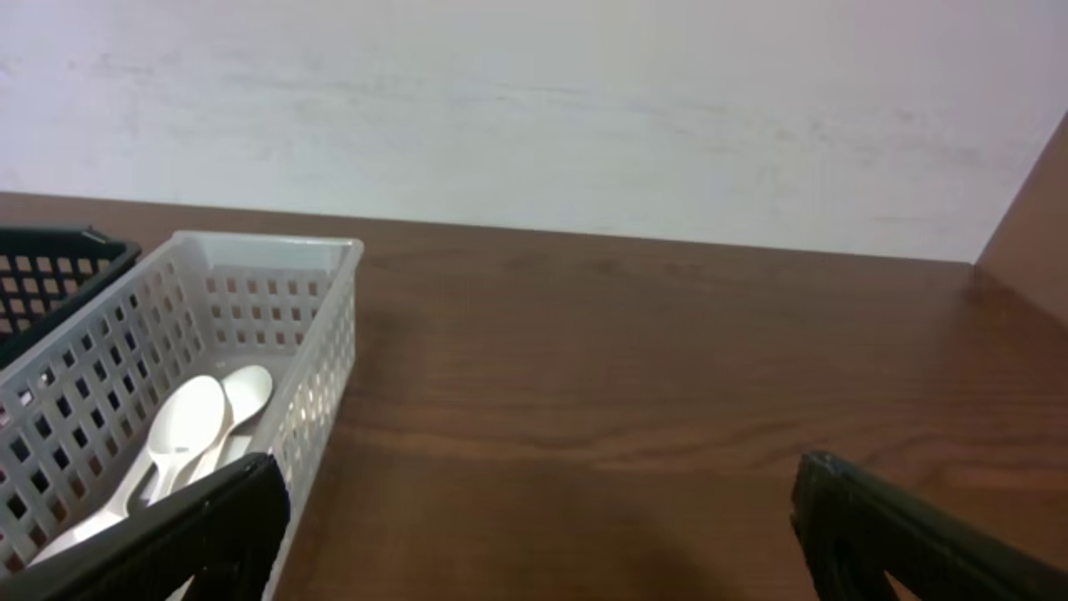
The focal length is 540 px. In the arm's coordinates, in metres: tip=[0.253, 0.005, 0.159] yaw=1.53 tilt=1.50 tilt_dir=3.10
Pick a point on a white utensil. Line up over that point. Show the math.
White utensil: at (194, 411)
Where the gripper would land: below the image
Error right in the image ≈ -0.187 m
Error up in the image ≈ 0.173 m
Image right, in the arm's axes = (cos(yaw), sin(yaw)) = (cos(1.53), sin(1.53)) = (0.041, 0.999)
Image up, in the arm's axes = (-sin(yaw), cos(yaw)) = (-0.999, 0.041)
Move = error right * image right + error up * image up = -0.187 * (0.041, 0.999) + 0.173 * (-0.999, 0.041) = (-0.180, -0.180) m
Target = tip + move = (0.253, 0.005) + (-0.180, -0.180) = (0.073, -0.175) m
Distance to move = sqrt((-0.180)^2 + (-0.180)^2) = 0.255 m
Lined up before the move (within 0.02 m)? 0.255 >= 0.02, so no
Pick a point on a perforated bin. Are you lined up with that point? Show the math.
Perforated bin: at (231, 301)
Where the gripper would land: below the image
Error right in the image ≈ -0.198 m
Error up in the image ≈ 0.251 m
Image right, in the arm's axes = (cos(yaw), sin(yaw)) = (cos(1.53), sin(1.53)) = (0.041, 0.999)
Image up, in the arm's axes = (-sin(yaw), cos(yaw)) = (-0.999, 0.041)
Move = error right * image right + error up * image up = -0.198 * (0.041, 0.999) + 0.251 * (-0.999, 0.041) = (-0.259, -0.188) m
Target = tip + move = (0.253, 0.005) + (-0.259, -0.188) = (-0.006, -0.183) m
Distance to move = sqrt((-0.259)^2 + (-0.188)^2) = 0.320 m
Lined up (within 0.02 m)? 0.320 >= 0.02, so no
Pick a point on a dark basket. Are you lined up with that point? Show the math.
Dark basket: at (60, 264)
Where the gripper would land: below the image
Error right in the image ≈ -0.313 m
Error up in the image ≈ 0.257 m
Image right, in the arm's axes = (cos(yaw), sin(yaw)) = (cos(1.53), sin(1.53)) = (0.041, 0.999)
Image up, in the arm's axes = (-sin(yaw), cos(yaw)) = (-0.999, 0.041)
Move = error right * image right + error up * image up = -0.313 * (0.041, 0.999) + 0.257 * (-0.999, 0.041) = (-0.270, -0.302) m
Target = tip + move = (0.253, 0.005) + (-0.270, -0.302) = (-0.017, -0.297) m
Distance to move = sqrt((-0.270)^2 + (-0.302)^2) = 0.405 m
Lined up (within 0.02 m)? 0.405 >= 0.02, so no
